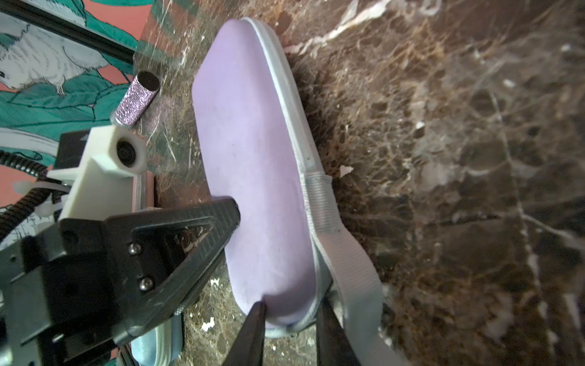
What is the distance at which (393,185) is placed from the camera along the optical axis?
96 mm

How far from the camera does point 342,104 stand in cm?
11.6

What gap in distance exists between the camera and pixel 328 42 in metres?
0.125

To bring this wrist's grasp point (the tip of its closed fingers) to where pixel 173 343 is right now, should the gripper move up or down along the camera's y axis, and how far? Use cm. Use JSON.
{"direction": "down", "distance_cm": 11.5}

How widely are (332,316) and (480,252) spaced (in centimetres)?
5.8

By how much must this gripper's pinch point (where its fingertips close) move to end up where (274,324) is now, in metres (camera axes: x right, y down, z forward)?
(-0.008, 0.011, 0.003)

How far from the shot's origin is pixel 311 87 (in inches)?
5.23

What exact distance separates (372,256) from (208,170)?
121mm

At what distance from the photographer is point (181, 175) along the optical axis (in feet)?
0.939

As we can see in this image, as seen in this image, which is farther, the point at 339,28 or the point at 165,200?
the point at 165,200

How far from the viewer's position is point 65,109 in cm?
52.1

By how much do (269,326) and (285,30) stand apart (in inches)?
7.06

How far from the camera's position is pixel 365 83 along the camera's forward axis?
107 mm

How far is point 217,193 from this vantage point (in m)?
0.144

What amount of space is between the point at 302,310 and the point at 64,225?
0.126m

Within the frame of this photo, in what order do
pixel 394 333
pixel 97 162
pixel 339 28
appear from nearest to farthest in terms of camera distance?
pixel 394 333 < pixel 339 28 < pixel 97 162

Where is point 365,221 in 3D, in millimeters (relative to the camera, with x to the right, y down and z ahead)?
(39, 16, 104)

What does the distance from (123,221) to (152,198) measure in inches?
10.54

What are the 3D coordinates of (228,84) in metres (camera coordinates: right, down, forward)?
(-0.038, -0.060, 0.128)

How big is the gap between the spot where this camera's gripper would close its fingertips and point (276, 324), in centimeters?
1.3

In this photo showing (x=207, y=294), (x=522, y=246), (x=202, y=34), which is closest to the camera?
(x=522, y=246)

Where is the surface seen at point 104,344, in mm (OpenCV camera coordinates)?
(-97, 76, 107)

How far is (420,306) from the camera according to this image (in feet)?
0.284

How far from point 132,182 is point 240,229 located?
0.364 feet

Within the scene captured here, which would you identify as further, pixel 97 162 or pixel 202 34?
pixel 202 34

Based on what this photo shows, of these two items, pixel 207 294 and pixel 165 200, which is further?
pixel 165 200

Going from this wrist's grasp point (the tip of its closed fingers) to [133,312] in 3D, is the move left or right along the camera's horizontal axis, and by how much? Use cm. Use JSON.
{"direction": "left", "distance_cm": 8.4}
